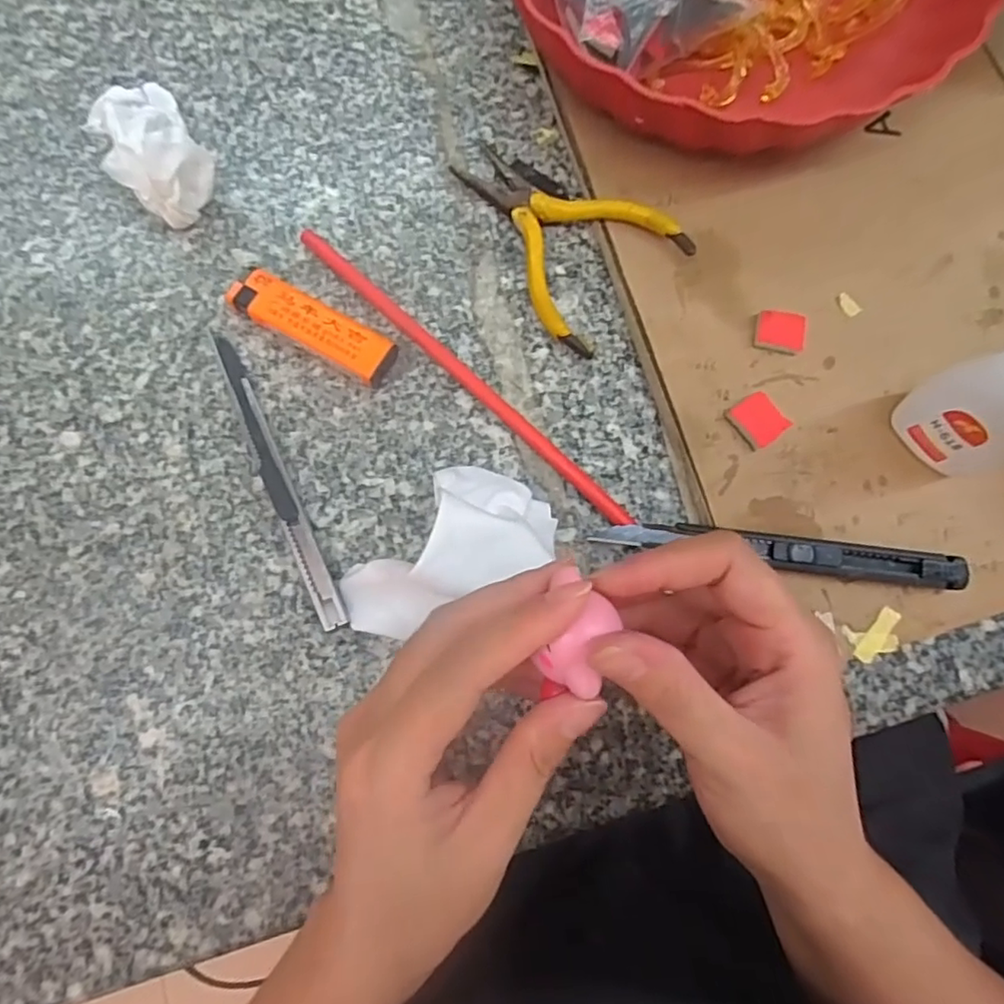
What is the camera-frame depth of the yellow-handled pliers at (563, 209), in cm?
29.7
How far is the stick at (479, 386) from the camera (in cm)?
28.6
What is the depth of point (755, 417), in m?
0.276
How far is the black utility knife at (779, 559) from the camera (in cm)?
26.5
